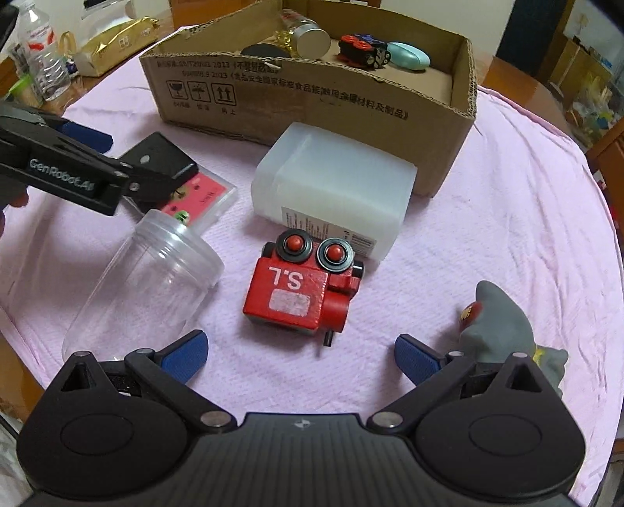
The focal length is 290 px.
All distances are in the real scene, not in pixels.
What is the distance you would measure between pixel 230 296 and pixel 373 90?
5.56 inches

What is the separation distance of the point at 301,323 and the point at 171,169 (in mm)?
137

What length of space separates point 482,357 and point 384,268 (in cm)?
7.8

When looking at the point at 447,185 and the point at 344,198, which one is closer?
the point at 344,198

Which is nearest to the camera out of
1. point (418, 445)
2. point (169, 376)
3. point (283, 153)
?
point (418, 445)

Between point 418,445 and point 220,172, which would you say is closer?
point 418,445

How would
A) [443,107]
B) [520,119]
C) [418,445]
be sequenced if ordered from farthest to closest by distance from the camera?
[520,119], [443,107], [418,445]

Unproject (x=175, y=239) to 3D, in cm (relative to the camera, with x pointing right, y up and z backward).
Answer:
(-6.0, 1.3, -12.8)

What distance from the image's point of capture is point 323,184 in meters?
0.15

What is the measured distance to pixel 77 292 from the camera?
0.519 ft

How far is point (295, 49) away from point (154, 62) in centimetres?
14.9

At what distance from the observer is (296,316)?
0.13m

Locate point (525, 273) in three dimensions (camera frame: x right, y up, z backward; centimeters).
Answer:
(16.5, -0.4, -16.8)

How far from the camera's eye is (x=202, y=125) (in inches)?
8.46

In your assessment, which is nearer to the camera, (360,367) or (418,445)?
(418,445)

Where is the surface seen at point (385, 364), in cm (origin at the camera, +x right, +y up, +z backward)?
(4.5, -5.2, -14.6)

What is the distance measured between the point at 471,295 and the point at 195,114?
24.9 centimetres

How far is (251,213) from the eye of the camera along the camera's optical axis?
185mm

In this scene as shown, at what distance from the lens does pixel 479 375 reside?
75 mm

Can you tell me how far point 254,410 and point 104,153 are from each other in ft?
0.80

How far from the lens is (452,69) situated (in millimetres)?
267

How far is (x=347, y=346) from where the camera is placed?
0.493ft

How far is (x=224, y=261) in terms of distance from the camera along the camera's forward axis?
171 mm
